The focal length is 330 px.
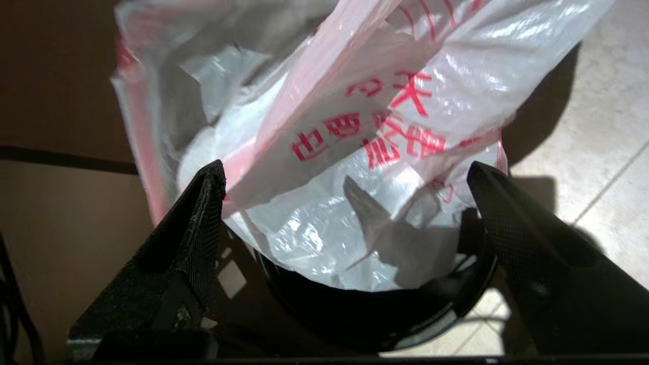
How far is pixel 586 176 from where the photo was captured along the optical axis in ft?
1.358

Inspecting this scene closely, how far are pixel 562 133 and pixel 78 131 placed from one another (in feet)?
2.455

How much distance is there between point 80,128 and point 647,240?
83.0cm

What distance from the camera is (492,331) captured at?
47.0 cm

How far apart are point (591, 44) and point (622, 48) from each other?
32mm

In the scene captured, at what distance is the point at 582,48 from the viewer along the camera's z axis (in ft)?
1.405

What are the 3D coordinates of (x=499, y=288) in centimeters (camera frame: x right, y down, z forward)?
(25.5, 14.8, 46.5)

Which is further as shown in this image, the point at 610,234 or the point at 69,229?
the point at 69,229

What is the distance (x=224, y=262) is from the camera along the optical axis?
77.5cm

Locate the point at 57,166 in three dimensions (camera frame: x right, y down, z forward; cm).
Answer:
(-46.0, -3.3, 57.3)

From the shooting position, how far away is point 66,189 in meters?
0.623

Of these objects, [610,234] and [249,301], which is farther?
[249,301]

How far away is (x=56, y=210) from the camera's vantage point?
0.635 m

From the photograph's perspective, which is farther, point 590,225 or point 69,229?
point 69,229

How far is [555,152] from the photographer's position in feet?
1.427

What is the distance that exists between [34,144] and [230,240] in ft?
1.289

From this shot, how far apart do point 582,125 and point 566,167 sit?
0.188ft

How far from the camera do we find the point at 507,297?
0.458 metres

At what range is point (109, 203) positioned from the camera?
70.3 centimetres

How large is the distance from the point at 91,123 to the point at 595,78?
768mm

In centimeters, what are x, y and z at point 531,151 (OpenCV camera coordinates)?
(29.1, -4.7, 45.1)
